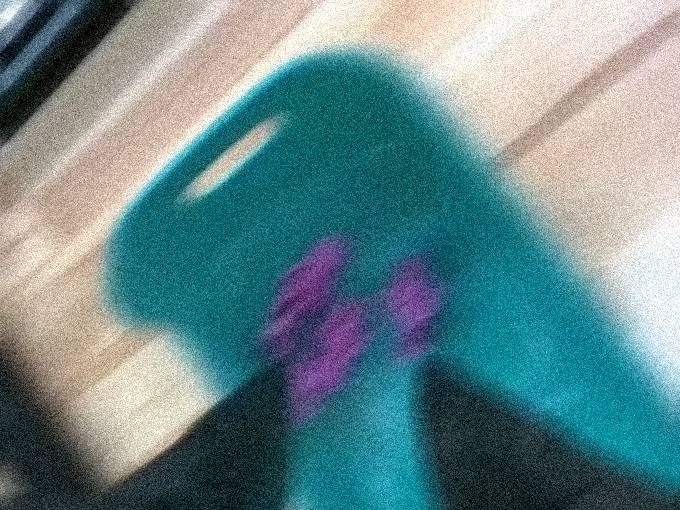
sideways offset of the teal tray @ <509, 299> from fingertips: Right by 0.056 m
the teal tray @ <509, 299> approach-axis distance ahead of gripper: 0.076 m
